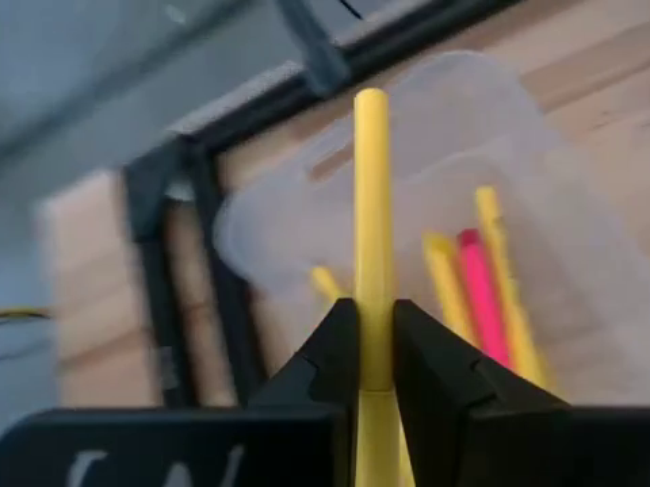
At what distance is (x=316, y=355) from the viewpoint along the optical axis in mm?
75

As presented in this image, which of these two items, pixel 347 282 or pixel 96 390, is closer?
pixel 347 282

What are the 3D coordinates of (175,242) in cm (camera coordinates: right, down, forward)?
(-10.6, 0.0, 31.6)

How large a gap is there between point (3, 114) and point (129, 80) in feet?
2.159

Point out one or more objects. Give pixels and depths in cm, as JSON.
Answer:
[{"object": "yellow marker", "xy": [373, 232], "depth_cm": 10.5}]

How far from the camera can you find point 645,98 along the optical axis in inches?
8.27

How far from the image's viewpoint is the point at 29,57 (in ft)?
5.612

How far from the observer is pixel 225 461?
35mm

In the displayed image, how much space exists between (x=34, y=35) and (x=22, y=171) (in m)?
0.560

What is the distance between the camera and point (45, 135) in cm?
157.1

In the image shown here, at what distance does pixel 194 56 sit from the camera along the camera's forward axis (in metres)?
1.333

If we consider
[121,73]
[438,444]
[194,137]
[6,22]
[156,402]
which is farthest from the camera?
[6,22]

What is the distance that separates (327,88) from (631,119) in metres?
0.165

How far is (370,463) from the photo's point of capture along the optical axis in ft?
0.310

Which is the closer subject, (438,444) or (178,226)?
(438,444)

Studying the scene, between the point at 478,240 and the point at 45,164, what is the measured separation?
1.706 m

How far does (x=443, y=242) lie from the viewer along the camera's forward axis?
0.755 feet

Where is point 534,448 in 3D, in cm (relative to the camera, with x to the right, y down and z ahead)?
(2.0, 2.0, 4.1)
